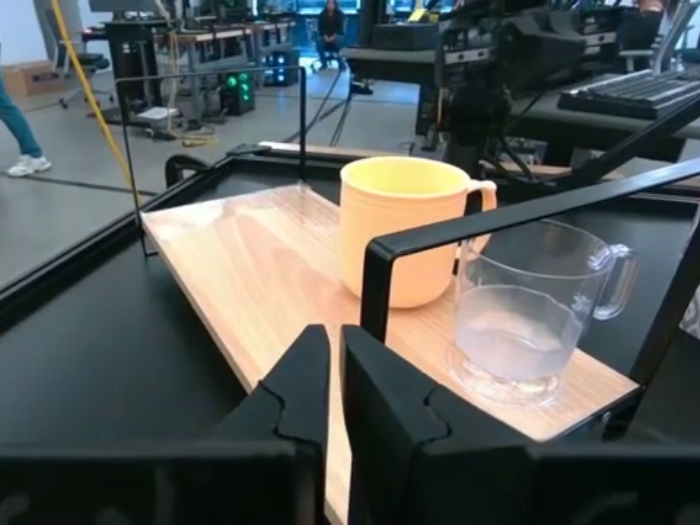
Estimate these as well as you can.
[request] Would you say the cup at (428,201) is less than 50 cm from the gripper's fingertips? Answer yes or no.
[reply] Yes.
